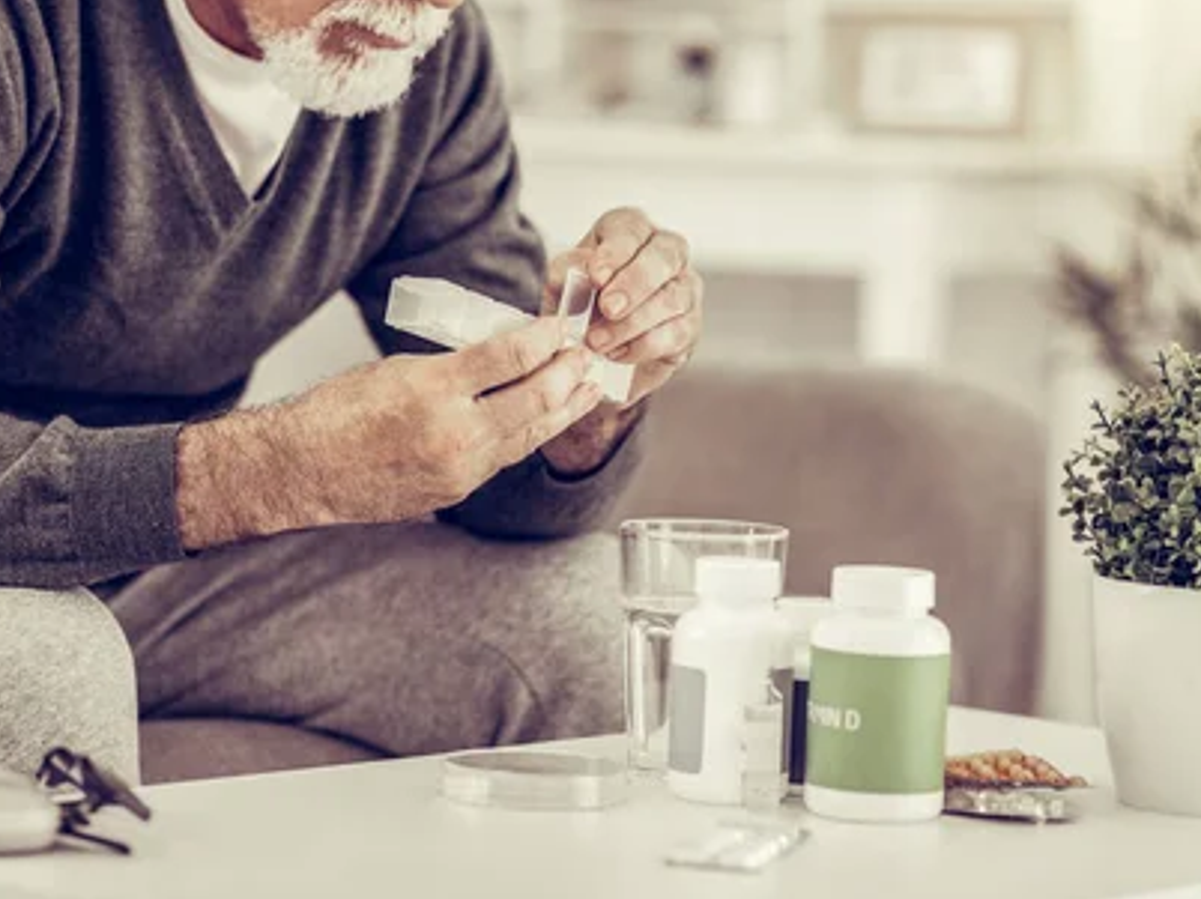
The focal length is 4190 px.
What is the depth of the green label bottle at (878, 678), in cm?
179.7
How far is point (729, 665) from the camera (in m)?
1.82
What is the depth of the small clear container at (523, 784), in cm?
181.6
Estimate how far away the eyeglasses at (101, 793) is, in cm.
169.9
